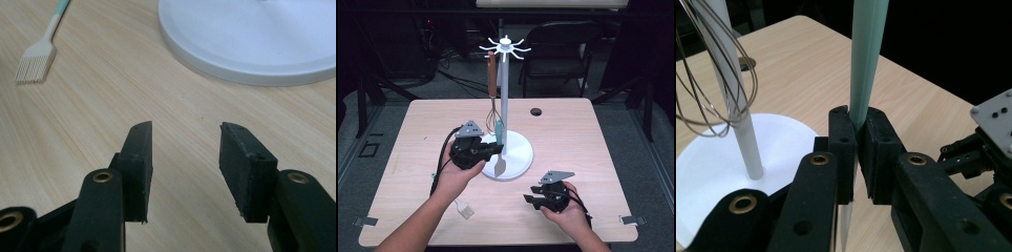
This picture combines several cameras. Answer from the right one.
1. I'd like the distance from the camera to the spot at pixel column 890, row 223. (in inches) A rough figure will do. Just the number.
12
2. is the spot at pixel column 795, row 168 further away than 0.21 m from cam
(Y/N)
Y.
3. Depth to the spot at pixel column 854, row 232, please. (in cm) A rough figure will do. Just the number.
28
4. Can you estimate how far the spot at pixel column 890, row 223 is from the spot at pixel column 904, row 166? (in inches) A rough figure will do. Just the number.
10
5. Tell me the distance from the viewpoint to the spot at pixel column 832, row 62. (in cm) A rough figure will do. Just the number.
49
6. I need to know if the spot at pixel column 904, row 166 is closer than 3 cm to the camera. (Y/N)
N.
